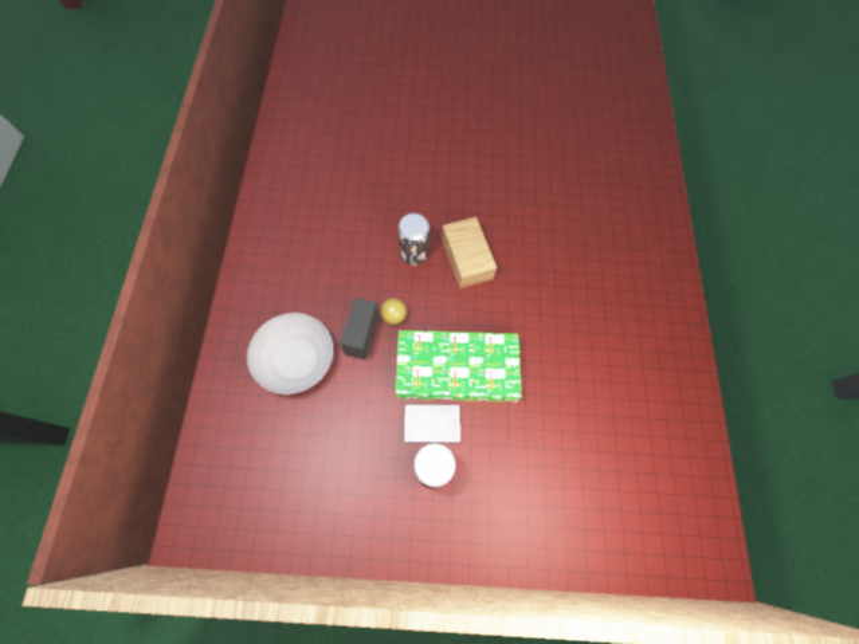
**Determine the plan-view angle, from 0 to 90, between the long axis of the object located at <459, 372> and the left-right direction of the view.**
1 deg

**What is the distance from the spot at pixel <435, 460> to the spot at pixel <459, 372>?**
0.199 m

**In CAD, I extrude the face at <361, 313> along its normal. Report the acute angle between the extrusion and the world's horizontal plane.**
90 deg

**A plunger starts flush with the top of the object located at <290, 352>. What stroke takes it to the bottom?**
0.045 m

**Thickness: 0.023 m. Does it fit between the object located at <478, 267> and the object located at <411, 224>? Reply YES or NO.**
YES

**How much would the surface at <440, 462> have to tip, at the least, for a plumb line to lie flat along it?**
90 deg

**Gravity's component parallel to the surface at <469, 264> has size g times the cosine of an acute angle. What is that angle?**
90 deg

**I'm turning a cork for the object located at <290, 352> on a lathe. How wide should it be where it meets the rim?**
0.171 m

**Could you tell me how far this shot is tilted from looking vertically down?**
22 deg

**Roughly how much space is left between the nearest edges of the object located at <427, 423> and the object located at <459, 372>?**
0.016 m

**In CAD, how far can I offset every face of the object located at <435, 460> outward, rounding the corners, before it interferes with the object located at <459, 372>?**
0.104 m

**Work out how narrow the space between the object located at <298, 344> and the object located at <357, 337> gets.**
0.019 m

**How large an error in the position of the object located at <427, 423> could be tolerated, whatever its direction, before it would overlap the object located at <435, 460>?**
0.015 m

